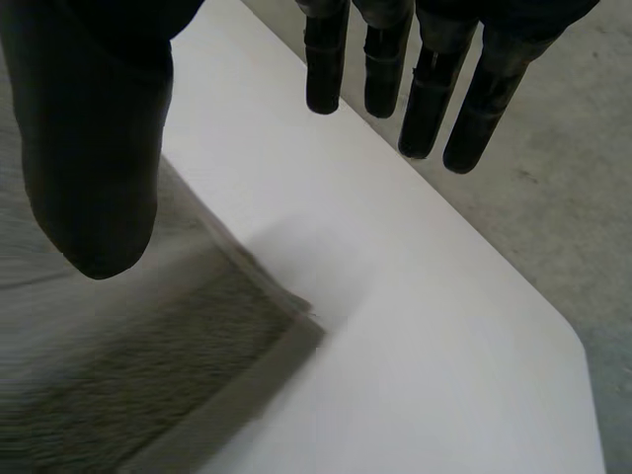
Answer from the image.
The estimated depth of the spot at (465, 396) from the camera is 345 mm.
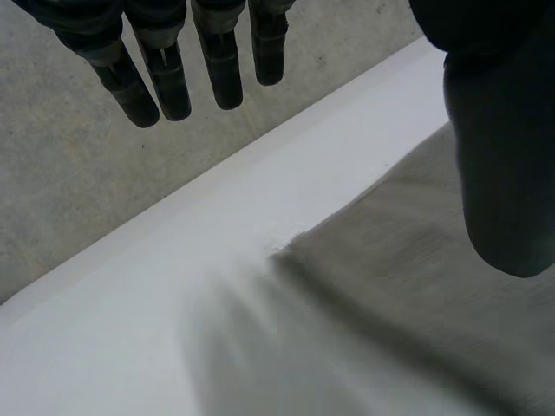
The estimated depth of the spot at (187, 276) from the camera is 336 mm.
